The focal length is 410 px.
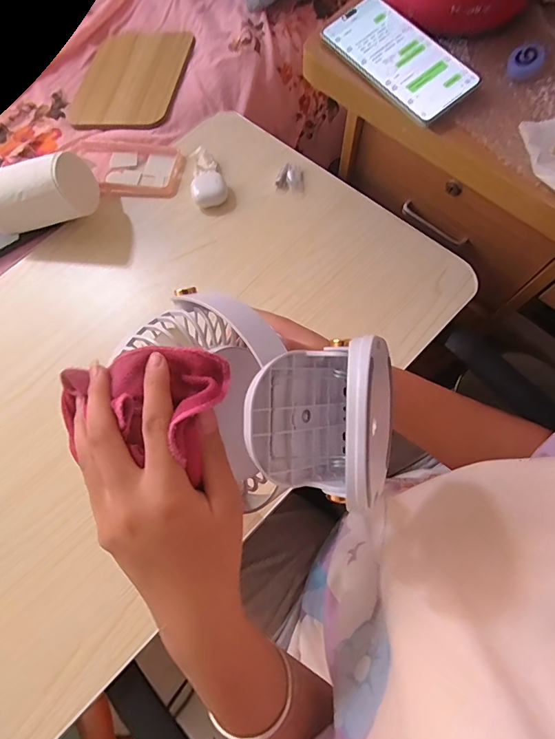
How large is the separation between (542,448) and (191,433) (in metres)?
0.297

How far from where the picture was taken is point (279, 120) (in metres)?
0.688

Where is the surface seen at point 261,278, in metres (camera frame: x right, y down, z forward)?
(-0.022, -0.124, 0.553)

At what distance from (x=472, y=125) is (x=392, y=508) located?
0.361 metres

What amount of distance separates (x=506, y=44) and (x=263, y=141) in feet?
1.004

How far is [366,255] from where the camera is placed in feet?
1.707

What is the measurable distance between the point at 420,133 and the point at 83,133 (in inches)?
20.18

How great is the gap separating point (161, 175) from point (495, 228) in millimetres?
457

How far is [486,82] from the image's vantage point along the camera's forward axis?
39.9 centimetres

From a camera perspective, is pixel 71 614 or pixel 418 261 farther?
pixel 418 261

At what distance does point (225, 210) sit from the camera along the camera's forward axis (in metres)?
0.560

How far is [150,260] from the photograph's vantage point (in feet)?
1.775

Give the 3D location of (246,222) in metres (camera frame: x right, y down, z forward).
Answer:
(-0.042, -0.201, 0.555)

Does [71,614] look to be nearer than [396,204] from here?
Yes

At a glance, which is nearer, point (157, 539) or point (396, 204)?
point (157, 539)

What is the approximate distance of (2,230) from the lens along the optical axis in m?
0.537

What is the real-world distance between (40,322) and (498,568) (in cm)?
54.4

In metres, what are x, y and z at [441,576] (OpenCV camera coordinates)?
(0.103, 0.130, 0.254)

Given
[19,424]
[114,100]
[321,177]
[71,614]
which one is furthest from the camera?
[114,100]

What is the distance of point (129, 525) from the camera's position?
0.225m

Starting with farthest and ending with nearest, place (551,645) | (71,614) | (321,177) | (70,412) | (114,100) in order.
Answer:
(114,100) > (321,177) > (71,614) > (70,412) > (551,645)

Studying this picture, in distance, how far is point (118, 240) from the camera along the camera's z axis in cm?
55.3

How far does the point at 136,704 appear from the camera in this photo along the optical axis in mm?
387
